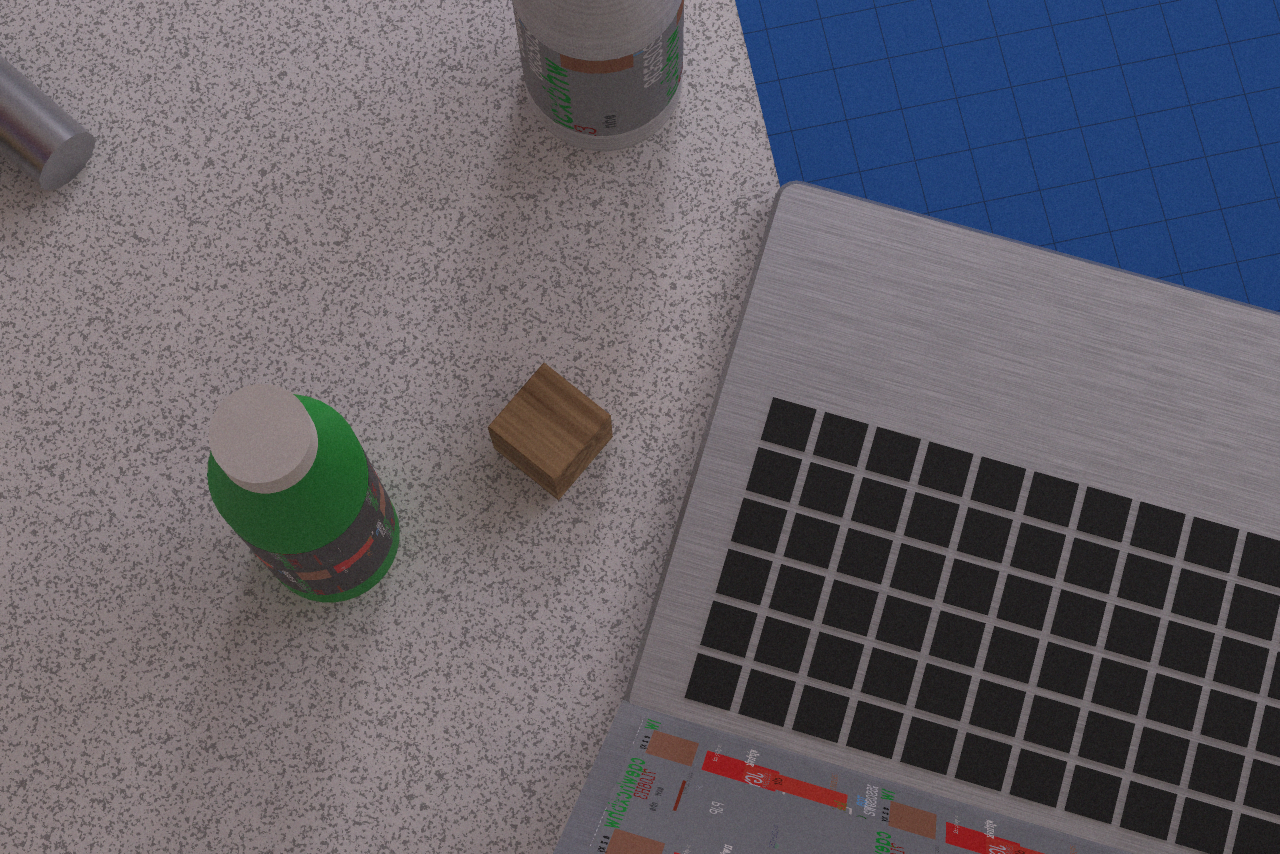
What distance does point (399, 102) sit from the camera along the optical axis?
0.81 m

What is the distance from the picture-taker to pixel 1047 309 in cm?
77.6

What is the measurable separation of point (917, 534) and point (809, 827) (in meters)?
0.12

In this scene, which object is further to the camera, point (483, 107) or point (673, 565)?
point (483, 107)

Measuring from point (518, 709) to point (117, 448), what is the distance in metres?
0.17

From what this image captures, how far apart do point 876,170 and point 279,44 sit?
0.753ft

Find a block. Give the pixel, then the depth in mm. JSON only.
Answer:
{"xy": [551, 431], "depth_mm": 748}

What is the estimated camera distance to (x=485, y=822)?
74.4 cm

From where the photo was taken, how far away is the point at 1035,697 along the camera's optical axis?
0.74m

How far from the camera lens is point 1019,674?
74.1cm

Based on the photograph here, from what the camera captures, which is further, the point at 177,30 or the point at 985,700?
the point at 177,30

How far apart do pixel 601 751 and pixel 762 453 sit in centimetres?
12.8

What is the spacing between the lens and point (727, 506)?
759mm

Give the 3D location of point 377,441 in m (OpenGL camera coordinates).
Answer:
(-0.094, -0.005, -0.779)

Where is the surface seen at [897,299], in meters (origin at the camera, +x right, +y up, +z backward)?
(0.092, 0.046, -0.778)

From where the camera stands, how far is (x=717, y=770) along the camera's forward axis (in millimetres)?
704

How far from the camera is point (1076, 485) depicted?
0.76m
